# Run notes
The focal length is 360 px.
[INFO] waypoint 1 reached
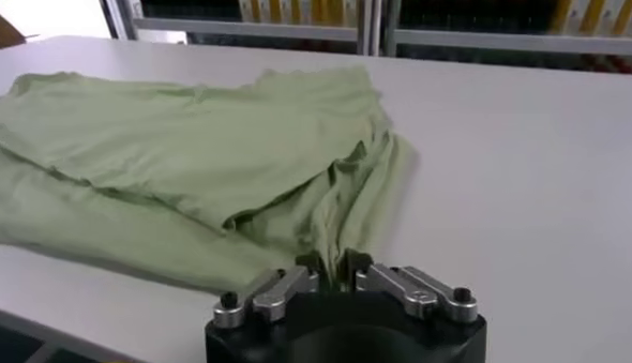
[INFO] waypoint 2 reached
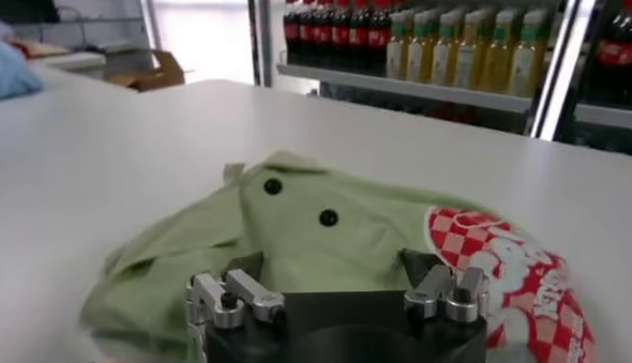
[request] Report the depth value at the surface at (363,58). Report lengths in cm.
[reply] 117.5 cm.
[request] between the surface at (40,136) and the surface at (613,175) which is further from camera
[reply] The surface at (40,136).
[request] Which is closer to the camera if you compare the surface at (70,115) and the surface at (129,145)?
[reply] The surface at (129,145).
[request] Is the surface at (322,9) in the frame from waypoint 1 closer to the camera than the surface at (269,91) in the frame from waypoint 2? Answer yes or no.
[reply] No.
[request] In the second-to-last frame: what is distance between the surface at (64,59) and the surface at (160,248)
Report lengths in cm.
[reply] 65.4 cm.
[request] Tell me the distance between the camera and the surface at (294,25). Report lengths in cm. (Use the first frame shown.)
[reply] 118.4 cm.
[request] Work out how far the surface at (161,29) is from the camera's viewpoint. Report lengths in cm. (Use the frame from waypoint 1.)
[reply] 134.1 cm.
